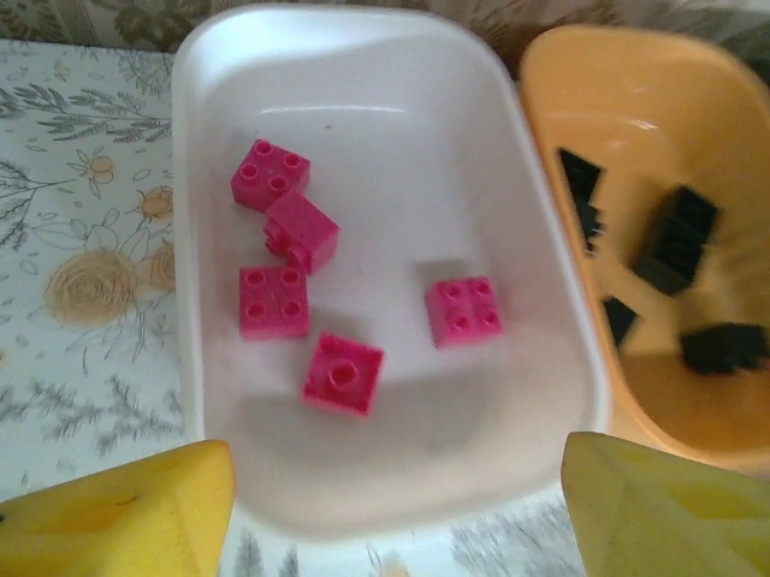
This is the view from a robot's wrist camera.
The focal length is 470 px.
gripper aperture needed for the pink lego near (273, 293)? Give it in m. 0.03
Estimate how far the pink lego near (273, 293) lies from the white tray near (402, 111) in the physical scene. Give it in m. 0.15
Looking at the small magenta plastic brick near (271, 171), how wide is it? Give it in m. 0.03
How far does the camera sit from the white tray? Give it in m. 0.29
